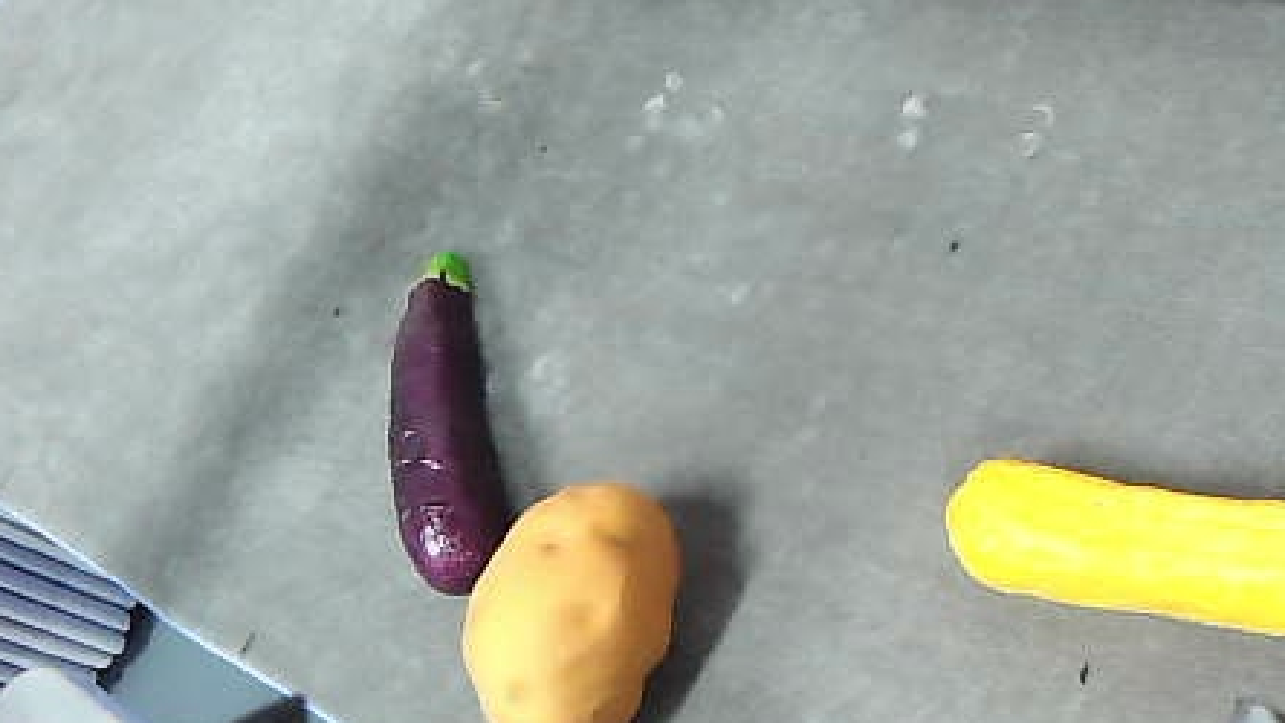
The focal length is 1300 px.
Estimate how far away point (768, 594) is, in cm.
44.4
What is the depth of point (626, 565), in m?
0.42
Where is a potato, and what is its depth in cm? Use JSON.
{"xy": [565, 640], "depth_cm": 40.9}
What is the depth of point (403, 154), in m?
0.63
